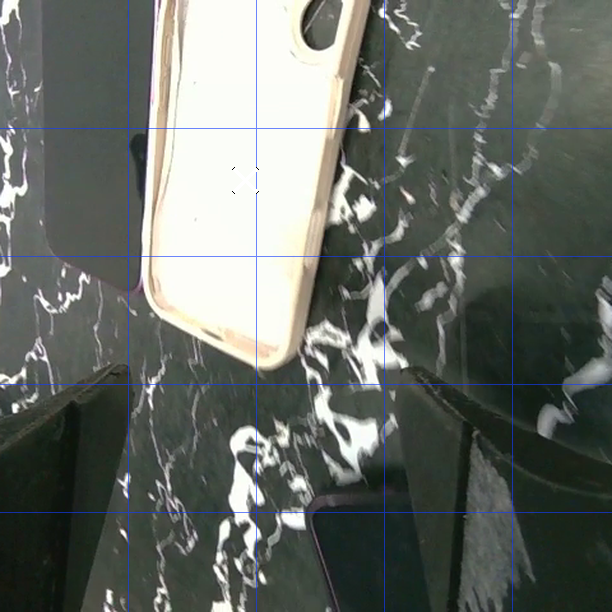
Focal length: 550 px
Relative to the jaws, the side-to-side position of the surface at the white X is 0.7 cm to the left.
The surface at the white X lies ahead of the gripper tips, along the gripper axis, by 8.2 cm.
